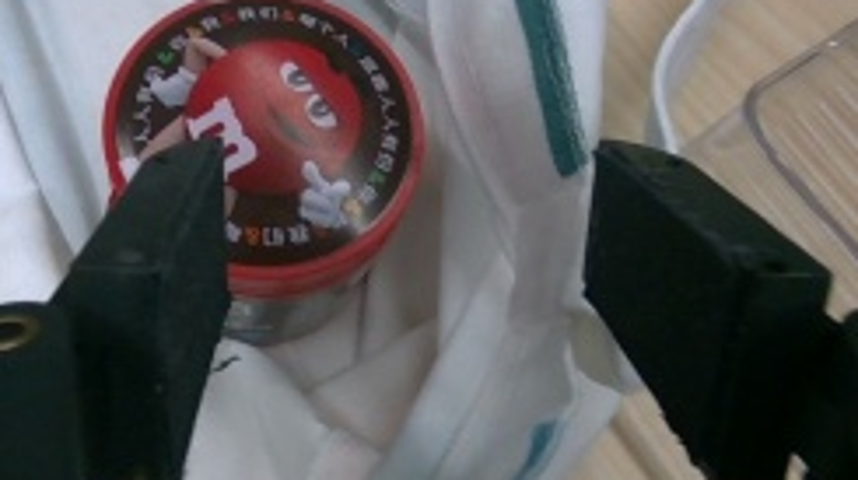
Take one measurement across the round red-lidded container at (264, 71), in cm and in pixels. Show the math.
Real size ≈ 6.7 cm
Edge pixels: (168, 15), (368, 263)
Size in the image = √((368 - 168)² + (263 - 15)²) = 319 px
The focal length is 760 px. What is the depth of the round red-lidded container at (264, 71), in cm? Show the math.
Distance from the camera = focal length × real size / size in the image = 760 × 6.7 / 319 = 16.0 cm
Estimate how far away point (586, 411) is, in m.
0.180
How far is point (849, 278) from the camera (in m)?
0.234
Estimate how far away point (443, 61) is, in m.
0.177
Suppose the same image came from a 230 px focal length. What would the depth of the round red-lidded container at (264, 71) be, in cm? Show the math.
Distance from the camera = focal length × real size / size in the image = 230 × 6.7 / 319 = 4.8 cm
